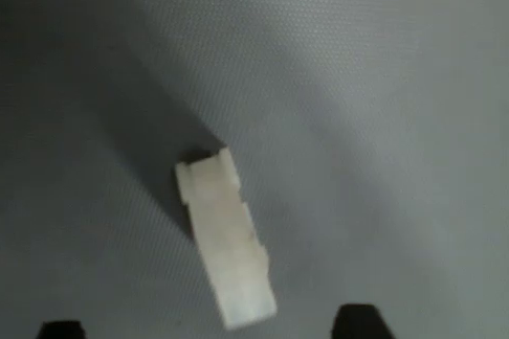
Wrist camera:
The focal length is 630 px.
Along its longest axis, how long is the white terminal at (236, 260) (centimeters)? Leave out the unit.
Answer:
3.2
How far is the white terminal at (236, 260) from where the picture was taken (centimeters)? Leave out the unit.
Answer:
11.6
To grasp the white terminal at (236, 260), what opening width is needed (centimeters)? Leave out the unit.
Answer:
1.1
